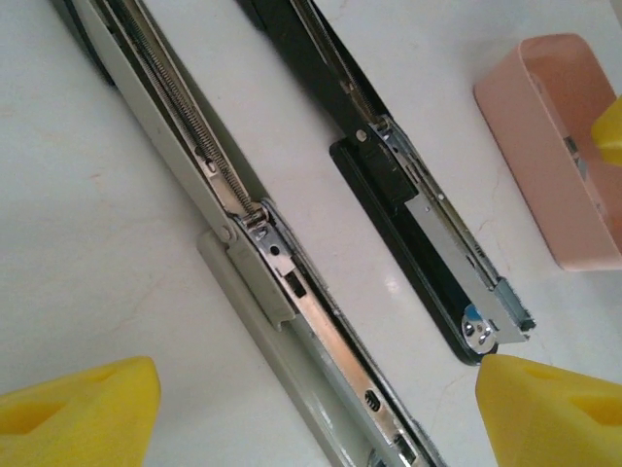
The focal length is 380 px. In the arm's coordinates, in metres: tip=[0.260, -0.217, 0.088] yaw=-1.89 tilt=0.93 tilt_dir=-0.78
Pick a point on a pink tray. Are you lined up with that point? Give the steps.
Pink tray: at (554, 70)
Going straight down, the gripper lands at: (226, 374)
Gap right in the picture ≈ 0.272 m
Gap up in the picture ≈ 0.250 m
Picture right, in the arm's axes = (cos(yaw), sin(yaw)) = (cos(-1.89), sin(-1.89)) = (-0.314, -0.949)
Picture up, in the arm's axes = (-sin(yaw), cos(yaw)) = (0.949, -0.314)
Move = gap right * picture right + gap up * picture up = 0.272 * (-0.314, -0.949) + 0.250 * (0.949, -0.314) = (0.152, -0.337) m
Target = tip + move = (0.260, -0.217) + (0.152, -0.337) = (0.412, -0.554) m
Distance to move = sqrt(0.152^2 + (-0.337)^2) = 0.370 m
Lined up (within 0.02 m)? 0.370 >= 0.02, so no
